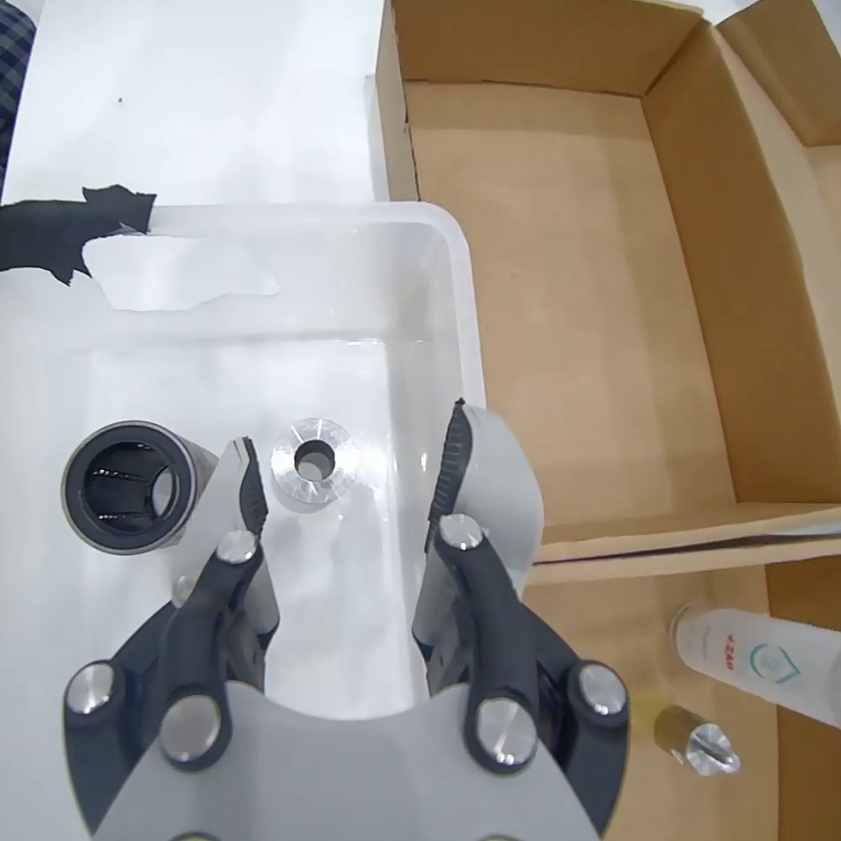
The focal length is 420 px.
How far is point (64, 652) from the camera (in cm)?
20.9
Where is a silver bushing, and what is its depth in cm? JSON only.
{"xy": [315, 472], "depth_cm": 19.2}
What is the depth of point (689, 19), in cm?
23.7
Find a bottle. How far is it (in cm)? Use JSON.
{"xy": [788, 667], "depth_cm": 16.8}
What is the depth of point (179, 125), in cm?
26.1
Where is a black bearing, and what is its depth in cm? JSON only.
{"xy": [124, 497], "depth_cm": 18.6}
